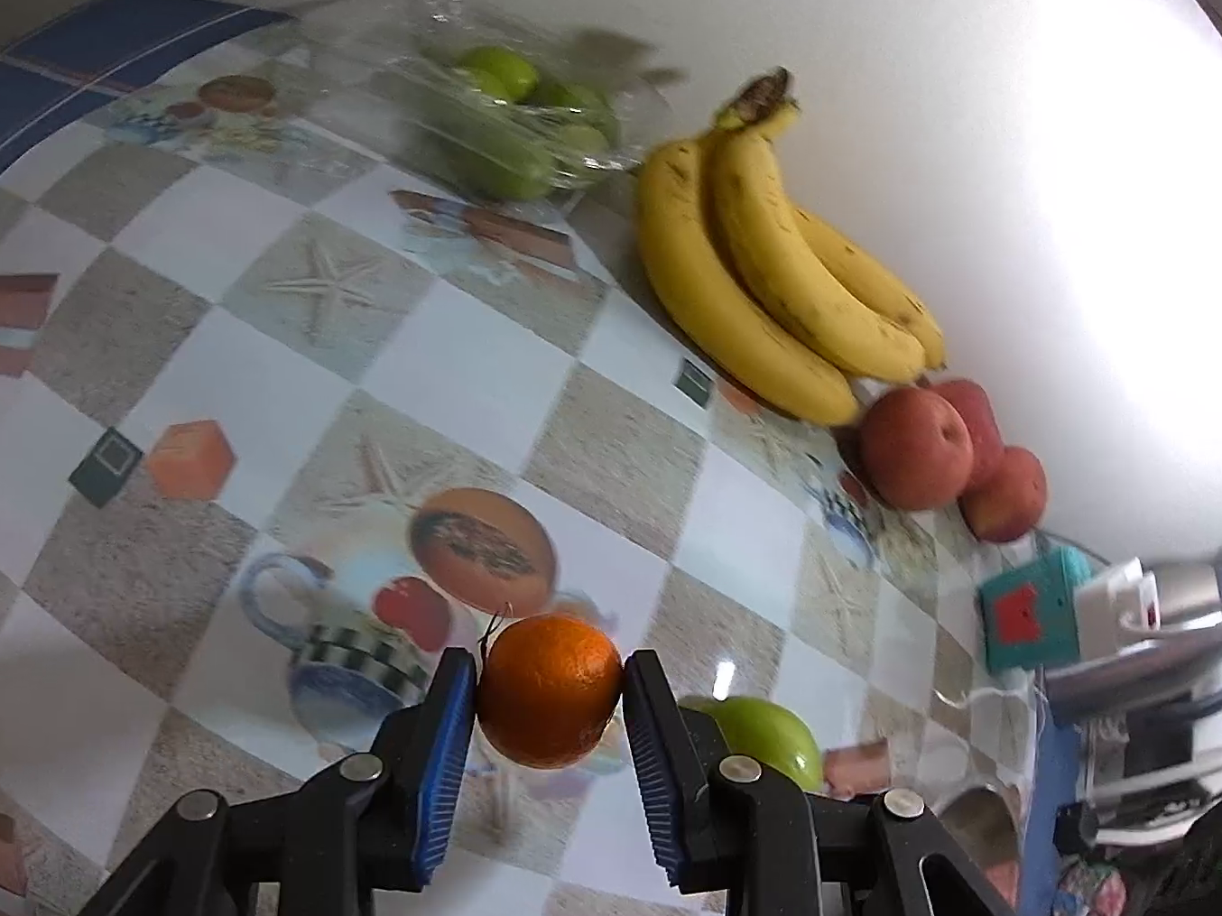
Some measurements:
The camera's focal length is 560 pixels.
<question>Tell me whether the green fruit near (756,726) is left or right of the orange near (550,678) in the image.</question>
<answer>right</answer>
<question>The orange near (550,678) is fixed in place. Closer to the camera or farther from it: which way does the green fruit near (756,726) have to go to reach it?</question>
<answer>closer</answer>
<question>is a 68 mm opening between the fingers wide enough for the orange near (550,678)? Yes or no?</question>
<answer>yes</answer>
